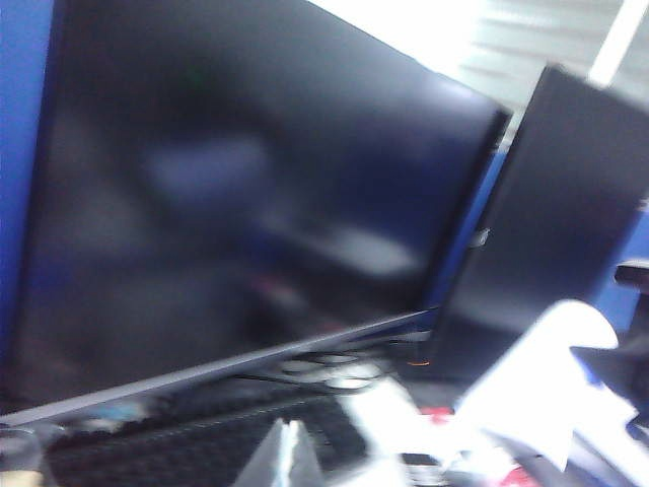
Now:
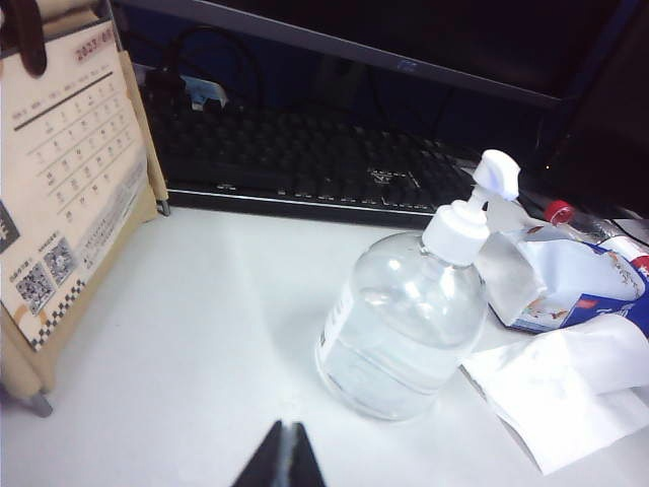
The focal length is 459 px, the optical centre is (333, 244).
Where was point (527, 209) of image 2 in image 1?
[412, 401]
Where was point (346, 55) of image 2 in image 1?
[245, 367]
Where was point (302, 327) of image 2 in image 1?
out of view
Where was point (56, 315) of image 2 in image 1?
out of view
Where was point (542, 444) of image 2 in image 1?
out of view
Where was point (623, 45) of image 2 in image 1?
[457, 276]
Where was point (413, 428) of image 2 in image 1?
out of view
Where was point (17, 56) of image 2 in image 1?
out of view
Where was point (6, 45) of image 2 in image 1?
out of view
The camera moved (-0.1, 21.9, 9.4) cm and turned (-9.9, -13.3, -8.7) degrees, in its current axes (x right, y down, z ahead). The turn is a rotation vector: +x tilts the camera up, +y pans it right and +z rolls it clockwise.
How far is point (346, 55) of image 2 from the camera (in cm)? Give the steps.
Match in image 1: (245, 367)
Lens distortion: small
Without the rotation = (245, 367) rotated by (9.9, 13.3, 8.7) degrees = (343, 277)
Shift in y = 277 - 55 = 222 px
Pixels from centre = 277 - 244 = 33 px
Depth = (focal length * move down - pixels from centre * move ahead) / shift = (459 * 21.9 - 33 * 9.4) / 222 = (10052.1 - 310.2) / 222 = 9741.9 / 222 = 43.9 cm
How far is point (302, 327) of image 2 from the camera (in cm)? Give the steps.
Match in image 1: out of view, so can't triangulate
Depth by eye: about 32.1 cm
